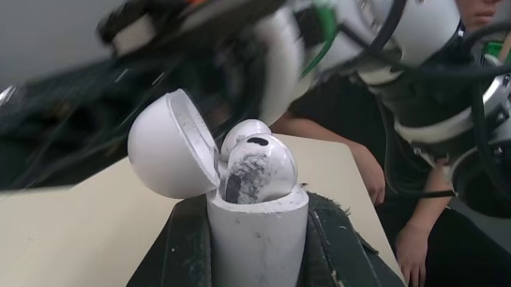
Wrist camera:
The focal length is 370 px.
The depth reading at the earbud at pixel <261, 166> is 7 cm.
